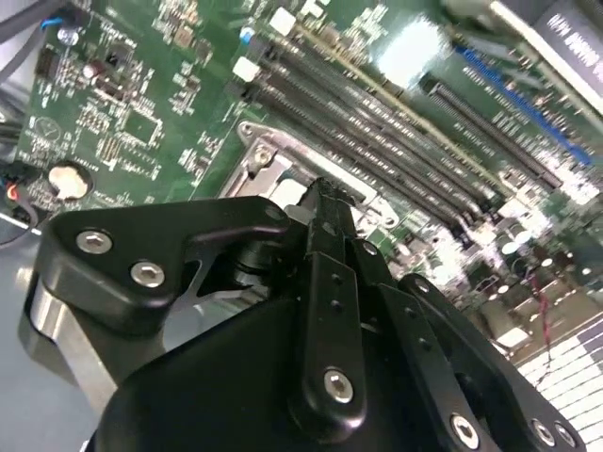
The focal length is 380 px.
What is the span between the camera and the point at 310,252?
0.336 ft

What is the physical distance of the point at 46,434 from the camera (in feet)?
0.94

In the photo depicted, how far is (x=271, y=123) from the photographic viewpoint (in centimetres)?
18.4

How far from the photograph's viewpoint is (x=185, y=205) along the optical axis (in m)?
0.09

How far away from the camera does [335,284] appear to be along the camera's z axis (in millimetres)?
90

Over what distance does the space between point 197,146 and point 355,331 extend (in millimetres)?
145

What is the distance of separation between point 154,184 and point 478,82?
0.17 metres

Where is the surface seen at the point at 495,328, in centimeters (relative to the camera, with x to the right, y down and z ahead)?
(12.2, 6.5, 23.2)

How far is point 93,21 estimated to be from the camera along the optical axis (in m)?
0.16

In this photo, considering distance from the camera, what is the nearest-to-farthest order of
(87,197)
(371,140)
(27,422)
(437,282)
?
(371,140)
(87,197)
(437,282)
(27,422)

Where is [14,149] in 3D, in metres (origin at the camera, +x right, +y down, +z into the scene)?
(-0.163, -0.043, 0.212)

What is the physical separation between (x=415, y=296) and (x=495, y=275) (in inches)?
5.62

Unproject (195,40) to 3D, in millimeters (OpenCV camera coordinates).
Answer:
(-46, -81, 165)

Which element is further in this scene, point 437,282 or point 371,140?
point 437,282

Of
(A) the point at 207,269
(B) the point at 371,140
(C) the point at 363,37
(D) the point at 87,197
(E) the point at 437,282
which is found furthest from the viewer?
(E) the point at 437,282

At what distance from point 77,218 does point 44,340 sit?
26 millimetres

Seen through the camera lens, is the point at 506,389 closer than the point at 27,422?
Yes

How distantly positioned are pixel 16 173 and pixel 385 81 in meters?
0.19

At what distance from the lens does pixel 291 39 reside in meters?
0.16

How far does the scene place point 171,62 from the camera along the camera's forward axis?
170 millimetres

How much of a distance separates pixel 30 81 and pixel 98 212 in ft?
0.54

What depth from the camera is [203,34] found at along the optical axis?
163 mm

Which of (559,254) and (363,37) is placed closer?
(363,37)
